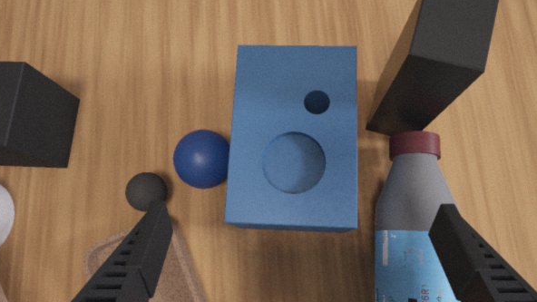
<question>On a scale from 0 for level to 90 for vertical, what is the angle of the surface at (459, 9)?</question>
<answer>~0 deg</answer>
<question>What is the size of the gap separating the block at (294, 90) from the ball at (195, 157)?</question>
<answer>~0.2 inches</answer>
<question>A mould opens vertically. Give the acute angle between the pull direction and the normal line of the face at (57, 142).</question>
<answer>~90 deg</answer>
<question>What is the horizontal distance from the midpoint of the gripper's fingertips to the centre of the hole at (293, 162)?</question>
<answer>~1.3 inches</answer>
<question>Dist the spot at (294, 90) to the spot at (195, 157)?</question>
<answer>~2.8 inches</answer>
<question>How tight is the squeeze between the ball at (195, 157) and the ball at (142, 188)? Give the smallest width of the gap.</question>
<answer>~0.5 inches</answer>
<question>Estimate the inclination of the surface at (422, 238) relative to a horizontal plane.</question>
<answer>~11 deg</answer>
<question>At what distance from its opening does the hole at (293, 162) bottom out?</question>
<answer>~0.2 inches</answer>
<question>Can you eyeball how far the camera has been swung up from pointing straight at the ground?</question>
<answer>~17 deg</answer>
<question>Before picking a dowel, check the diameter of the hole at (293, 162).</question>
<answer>~1.4 inches</answer>
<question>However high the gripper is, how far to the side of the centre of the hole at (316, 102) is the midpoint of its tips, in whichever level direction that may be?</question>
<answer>~2.7 inches</answer>
